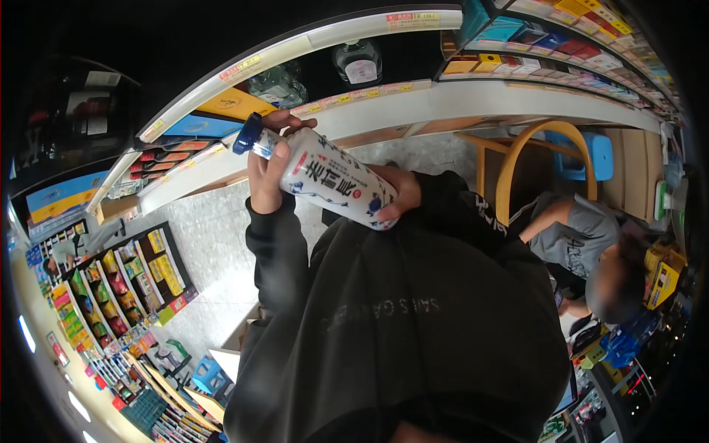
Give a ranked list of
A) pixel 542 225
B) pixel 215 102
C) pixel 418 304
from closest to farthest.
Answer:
pixel 418 304 < pixel 215 102 < pixel 542 225

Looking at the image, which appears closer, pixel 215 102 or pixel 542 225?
pixel 215 102

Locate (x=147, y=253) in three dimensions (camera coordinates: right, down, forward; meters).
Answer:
(-1.893, 0.273, 1.392)

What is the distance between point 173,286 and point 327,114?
82.52 inches

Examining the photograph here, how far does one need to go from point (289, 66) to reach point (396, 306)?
49.8 cm

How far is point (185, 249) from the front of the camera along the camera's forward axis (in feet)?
5.538

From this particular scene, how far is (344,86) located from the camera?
451mm

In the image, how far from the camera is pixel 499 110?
1.545 feet

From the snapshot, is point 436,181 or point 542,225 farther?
point 542,225

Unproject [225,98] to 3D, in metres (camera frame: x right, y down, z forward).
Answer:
(-0.248, -0.238, 0.331)

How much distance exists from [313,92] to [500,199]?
63.9cm

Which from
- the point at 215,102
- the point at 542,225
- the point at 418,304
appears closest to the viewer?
the point at 418,304

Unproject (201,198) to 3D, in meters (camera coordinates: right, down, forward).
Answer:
(-1.245, -0.201, 1.518)

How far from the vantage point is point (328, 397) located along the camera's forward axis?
15.2 centimetres

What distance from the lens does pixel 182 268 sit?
66.43 inches

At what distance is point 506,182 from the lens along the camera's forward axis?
61.2cm

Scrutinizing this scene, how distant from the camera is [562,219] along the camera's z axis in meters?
0.562

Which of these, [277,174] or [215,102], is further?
[215,102]

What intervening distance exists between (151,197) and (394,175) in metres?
0.941

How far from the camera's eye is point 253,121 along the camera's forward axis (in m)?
0.209

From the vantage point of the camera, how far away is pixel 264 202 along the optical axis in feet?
0.811

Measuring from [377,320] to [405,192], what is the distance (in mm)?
187

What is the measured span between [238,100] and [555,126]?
0.925 metres
